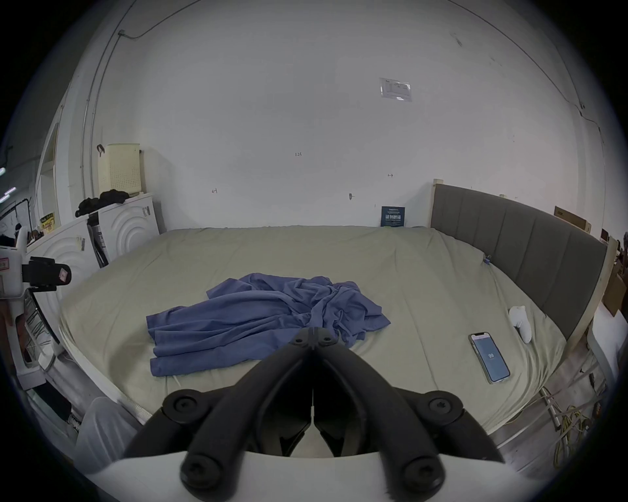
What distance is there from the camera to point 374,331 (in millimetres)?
381

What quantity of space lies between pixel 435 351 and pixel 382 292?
235mm

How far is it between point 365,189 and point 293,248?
26.94 inches

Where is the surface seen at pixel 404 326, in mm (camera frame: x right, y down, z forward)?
(212, 178, 382)

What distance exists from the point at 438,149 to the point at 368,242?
93.9cm

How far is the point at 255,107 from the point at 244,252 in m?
1.000

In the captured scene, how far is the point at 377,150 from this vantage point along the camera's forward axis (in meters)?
1.057

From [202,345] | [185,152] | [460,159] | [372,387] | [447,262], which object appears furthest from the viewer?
[185,152]

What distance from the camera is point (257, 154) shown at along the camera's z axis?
110.4cm

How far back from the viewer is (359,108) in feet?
3.115

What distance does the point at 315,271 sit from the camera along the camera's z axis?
0.630 m

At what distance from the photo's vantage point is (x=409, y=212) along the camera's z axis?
120.3 centimetres

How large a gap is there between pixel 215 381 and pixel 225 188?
4.129 ft

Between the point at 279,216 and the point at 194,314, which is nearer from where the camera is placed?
the point at 194,314

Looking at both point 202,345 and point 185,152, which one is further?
point 185,152

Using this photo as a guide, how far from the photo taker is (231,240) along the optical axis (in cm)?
94.1

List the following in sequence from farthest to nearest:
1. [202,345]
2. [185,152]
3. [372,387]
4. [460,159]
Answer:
[185,152], [460,159], [202,345], [372,387]

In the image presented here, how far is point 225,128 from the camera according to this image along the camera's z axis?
102.7cm

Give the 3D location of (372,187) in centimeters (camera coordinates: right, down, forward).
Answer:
(39.1, -42.5, 115.7)

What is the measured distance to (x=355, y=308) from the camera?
1.336ft

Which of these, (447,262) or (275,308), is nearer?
(275,308)

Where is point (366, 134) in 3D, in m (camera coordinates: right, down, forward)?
(0.340, -0.754, 1.021)

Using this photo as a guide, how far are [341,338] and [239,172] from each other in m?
1.225
